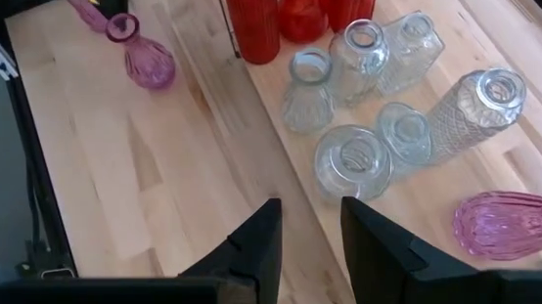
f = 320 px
Pixel (x=174, y=91) is less than 70 cm from camera, true?
a: Yes
b: No
Answer: a
Camera-to-pixel (x=248, y=109) range?
a: 43.4 cm
b: 23.6 cm
Answer: a
Pixel (x=44, y=37): how much farther than pixel (x=128, y=160)?
a: 6.5 cm
b: 13.2 cm
c: 27.1 cm
d: 3.2 cm
Answer: a
